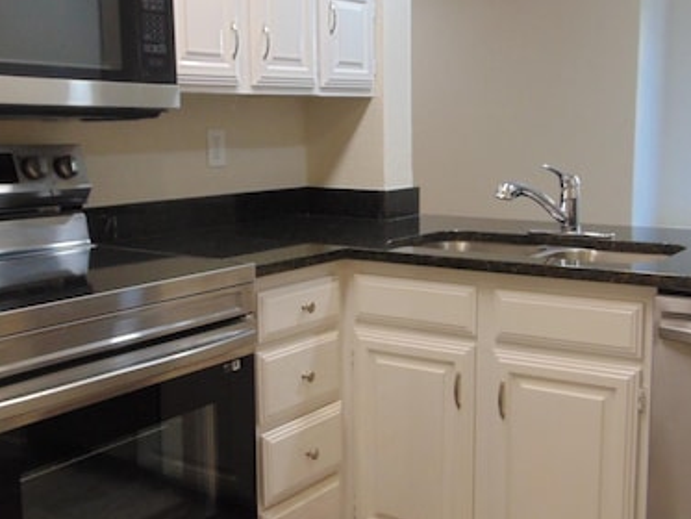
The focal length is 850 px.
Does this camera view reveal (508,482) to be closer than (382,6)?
Yes

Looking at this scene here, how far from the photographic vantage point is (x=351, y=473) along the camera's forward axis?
7.94 ft

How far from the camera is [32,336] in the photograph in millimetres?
1483

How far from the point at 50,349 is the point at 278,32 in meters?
1.31

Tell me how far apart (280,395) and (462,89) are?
152 inches

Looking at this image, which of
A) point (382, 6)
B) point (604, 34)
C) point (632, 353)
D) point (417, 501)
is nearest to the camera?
point (632, 353)

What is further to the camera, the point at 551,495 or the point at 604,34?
the point at 604,34

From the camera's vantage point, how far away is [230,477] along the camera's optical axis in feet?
6.50

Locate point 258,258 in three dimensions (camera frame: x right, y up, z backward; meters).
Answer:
(-0.21, 0.00, -2.11)

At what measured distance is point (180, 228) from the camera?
2.61 metres

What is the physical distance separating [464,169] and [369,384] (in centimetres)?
354

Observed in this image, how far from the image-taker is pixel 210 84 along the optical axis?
230 cm

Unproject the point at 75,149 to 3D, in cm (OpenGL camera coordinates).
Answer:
(-67, 27, -217)

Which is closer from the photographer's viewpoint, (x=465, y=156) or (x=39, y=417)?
(x=39, y=417)

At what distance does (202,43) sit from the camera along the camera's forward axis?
2.26m

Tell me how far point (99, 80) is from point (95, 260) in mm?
408

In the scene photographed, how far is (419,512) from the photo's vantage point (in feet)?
7.58

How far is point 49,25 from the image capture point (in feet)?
5.91

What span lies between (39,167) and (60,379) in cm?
73

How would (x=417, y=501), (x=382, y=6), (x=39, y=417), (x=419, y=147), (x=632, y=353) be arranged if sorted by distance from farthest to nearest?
(x=419, y=147), (x=382, y=6), (x=417, y=501), (x=632, y=353), (x=39, y=417)

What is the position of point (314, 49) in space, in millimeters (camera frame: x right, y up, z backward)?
(-95, 642, -2622)

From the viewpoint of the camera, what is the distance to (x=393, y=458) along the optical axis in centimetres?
234

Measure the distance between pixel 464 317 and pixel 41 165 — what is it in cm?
110
